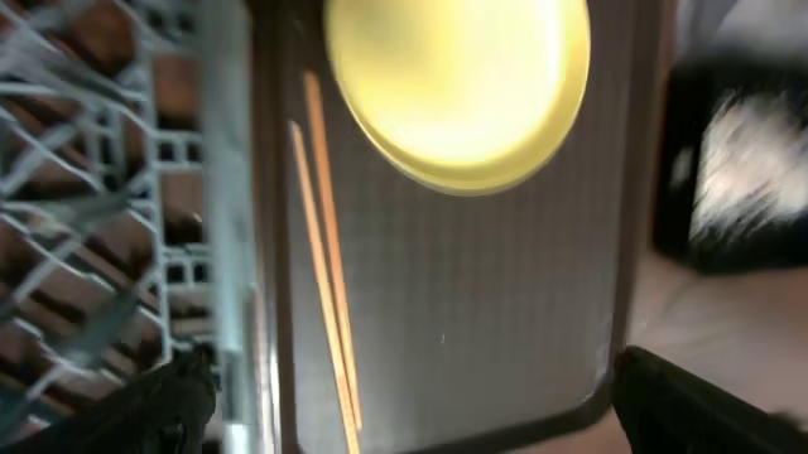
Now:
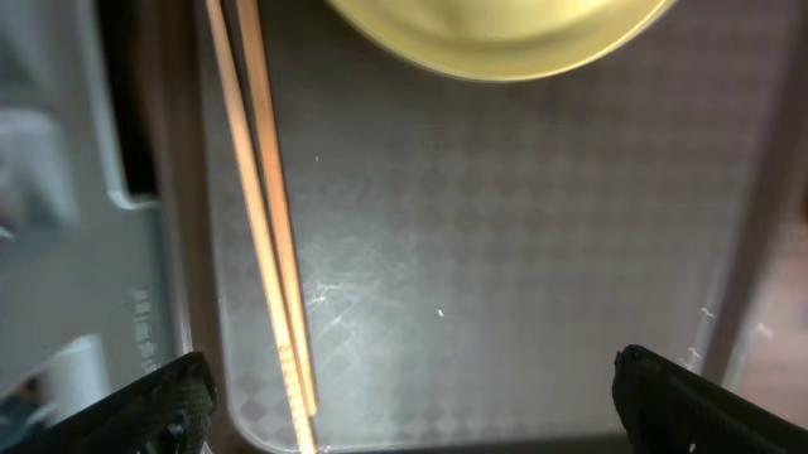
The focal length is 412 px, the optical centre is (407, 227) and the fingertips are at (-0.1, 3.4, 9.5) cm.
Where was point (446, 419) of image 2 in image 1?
[448, 421]
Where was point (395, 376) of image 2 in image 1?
[412, 392]
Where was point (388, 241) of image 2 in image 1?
[405, 292]
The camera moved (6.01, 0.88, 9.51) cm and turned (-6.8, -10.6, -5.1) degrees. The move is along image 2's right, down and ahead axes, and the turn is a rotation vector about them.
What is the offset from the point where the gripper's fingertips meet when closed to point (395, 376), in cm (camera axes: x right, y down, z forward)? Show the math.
Same point in image 1: (412, 392)
Lens distortion: small
Corrected for the turn = (412, 392) rotated by (6.8, 10.6, 5.1) degrees = (475, 343)
Shift in x = 475 − 395 = 80 px
Pixels from centre = 475 − 407 = 68 px
Depth = (focal length × move right − pixels from centre × move ahead) ÷ shift = (412 × 6.01 − 68 × 9.51) ÷ 80 = (2476.12 − 646.68) ÷ 80 = 1829.44 ÷ 80 = 22.9 cm
Right of the camera = (x − centre x) × depth ÷ focal length = (395 − 407) × 22.9 ÷ 412 = -0.7 cm
Down from the camera = (y − centre y) × depth ÷ focal length = (376 − 227) × 22.9 ÷ 412 = 8.3 cm
From the fingertips = (right, down, depth) − fingertips = (-0.7, 8.3, 22.9) − (-0.1, 3.4, 9.5) = (-0.6, 4.9, 13.4) cm
Between the fingers? no
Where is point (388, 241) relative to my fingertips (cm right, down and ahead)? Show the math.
Same point in image 1: (405, 292)
Lens distortion: small
Corrected for the turn = (405, 292) rotated by (6.8, 10.6, 5.1) degrees = (478, 246)
Shift in x = 478 − 388 = 90 px
Pixels from centre = 478 − 407 = 71 px
Depth = (focal length × move right − pixels from centre × move ahead) ÷ shift = (412 × 6.01 − 71 × 9.51) ÷ 90 = (2476.12 − 675.21) ÷ 90 = 1800.91 ÷ 90 = 20.0 cm
Right of the camera = (x − centre x) × depth ÷ focal length = (388 − 407) × 20.0 ÷ 412 = -0.9 cm
Down from the camera = (y − centre y) × depth ÷ focal length = (241 − 227) × 20.0 ÷ 412 = 0.7 cm
From the fingertips = (right, down, depth) − fingertips = (-0.9, 0.7, 20.0) − (-0.1, 3.4, 9.5) = (-0.8, -2.7, 10.5) cm
Between the fingers? no
